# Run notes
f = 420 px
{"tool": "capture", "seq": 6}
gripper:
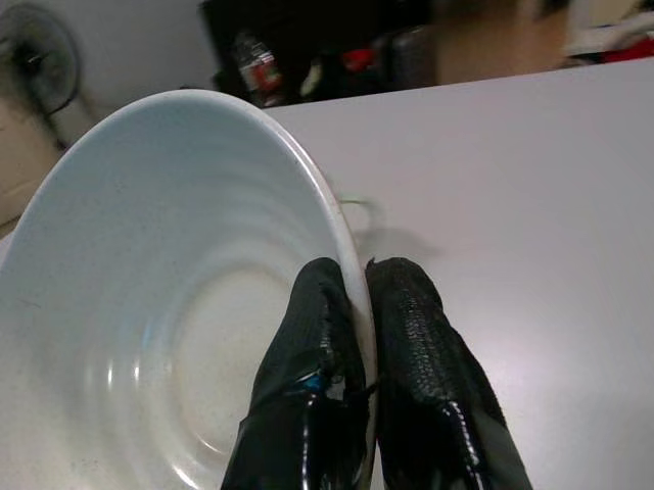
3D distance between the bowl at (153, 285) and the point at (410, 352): 0.124 m
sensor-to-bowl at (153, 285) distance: 0.159 m
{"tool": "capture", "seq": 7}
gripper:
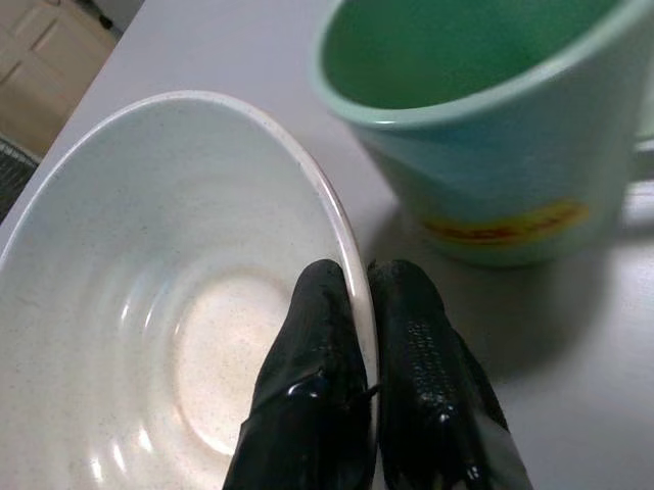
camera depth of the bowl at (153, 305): 0.172 m
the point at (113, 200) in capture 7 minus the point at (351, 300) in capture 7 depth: 0.088 m
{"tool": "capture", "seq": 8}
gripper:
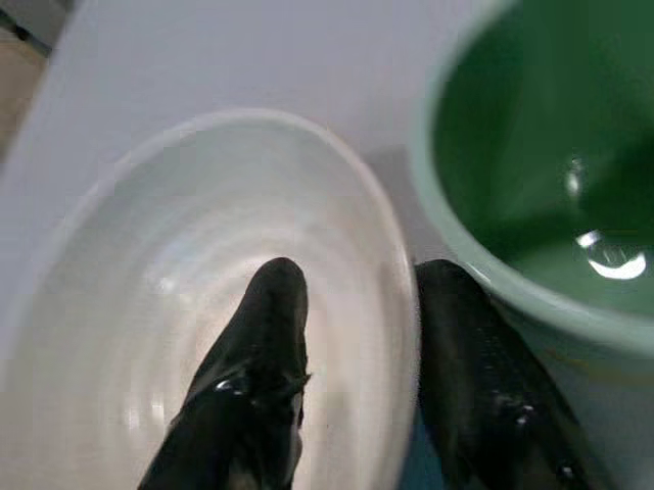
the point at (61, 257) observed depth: 0.166 m
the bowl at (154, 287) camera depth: 0.170 m
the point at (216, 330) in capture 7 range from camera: 0.158 m
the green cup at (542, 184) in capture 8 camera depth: 0.121 m
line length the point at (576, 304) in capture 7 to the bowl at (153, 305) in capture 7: 0.154 m
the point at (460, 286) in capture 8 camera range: 0.079 m
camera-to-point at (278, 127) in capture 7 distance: 0.098 m
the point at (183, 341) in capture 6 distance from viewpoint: 0.157 m
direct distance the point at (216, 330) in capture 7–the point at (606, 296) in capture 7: 0.130 m
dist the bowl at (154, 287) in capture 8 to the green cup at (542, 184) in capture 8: 0.147 m
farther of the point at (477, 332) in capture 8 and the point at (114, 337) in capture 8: the point at (114, 337) in capture 8
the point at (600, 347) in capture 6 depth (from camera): 0.227 m
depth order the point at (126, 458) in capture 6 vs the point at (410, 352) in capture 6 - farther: the point at (126, 458) in capture 6
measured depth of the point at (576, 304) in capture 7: 0.122 m
